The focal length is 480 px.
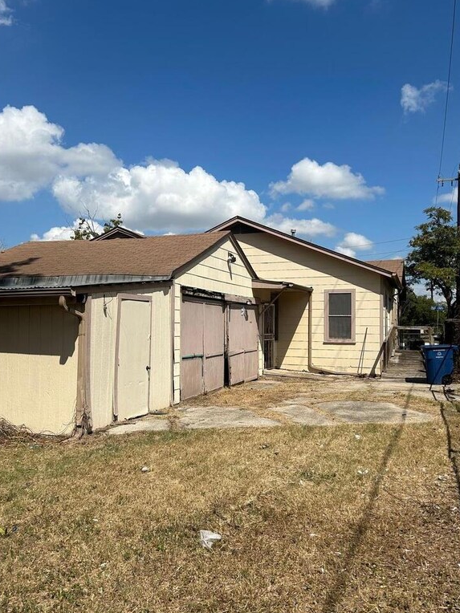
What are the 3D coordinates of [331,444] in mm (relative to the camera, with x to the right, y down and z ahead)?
(1407, 1902, 6579)

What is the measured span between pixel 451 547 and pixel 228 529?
5.73 ft

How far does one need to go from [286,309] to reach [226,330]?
4.38 m

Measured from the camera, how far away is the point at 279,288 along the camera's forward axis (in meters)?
13.7

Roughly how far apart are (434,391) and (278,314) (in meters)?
5.89

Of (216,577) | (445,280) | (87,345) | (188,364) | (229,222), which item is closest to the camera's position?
(216,577)

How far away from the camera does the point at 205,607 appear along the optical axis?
2905mm

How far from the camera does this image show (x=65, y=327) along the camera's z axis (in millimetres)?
6923

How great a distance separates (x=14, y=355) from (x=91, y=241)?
6526 mm

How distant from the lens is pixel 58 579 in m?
3.19

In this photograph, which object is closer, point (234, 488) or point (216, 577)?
point (216, 577)

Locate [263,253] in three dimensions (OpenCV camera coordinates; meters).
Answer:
(1.12, -1.75, 15.98)

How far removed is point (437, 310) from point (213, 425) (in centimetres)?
3934

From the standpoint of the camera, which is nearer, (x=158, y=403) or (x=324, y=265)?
(x=158, y=403)

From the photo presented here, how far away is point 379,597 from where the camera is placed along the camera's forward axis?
302 centimetres

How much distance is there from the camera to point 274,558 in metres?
3.49

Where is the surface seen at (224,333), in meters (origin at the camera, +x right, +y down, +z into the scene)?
(-0.14, 0.67, 11.77)

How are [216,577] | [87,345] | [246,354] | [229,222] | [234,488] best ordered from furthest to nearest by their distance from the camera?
[229,222] > [246,354] > [87,345] > [234,488] > [216,577]

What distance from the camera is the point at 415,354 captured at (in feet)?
77.1

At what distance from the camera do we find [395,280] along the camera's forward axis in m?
14.9

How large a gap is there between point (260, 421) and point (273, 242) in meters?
8.83

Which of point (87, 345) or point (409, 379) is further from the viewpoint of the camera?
point (409, 379)

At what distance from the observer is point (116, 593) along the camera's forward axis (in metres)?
3.04
